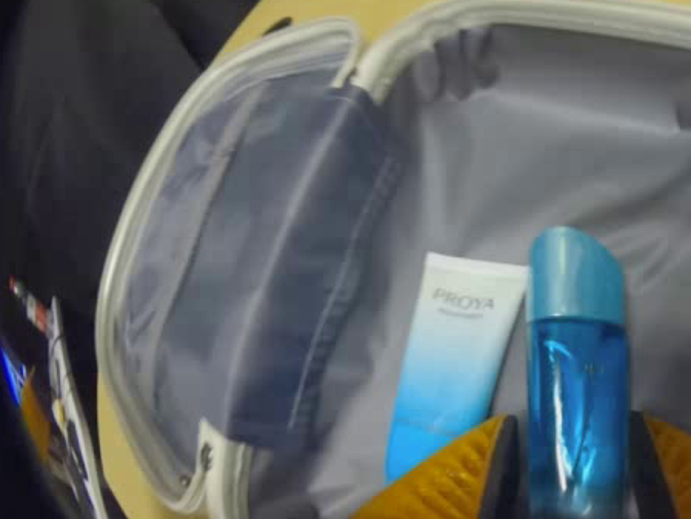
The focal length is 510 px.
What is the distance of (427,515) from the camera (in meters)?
0.100

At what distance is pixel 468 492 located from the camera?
0.107m

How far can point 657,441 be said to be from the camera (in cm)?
10.7

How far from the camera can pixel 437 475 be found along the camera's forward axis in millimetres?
118

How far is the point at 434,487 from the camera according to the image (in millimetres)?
112
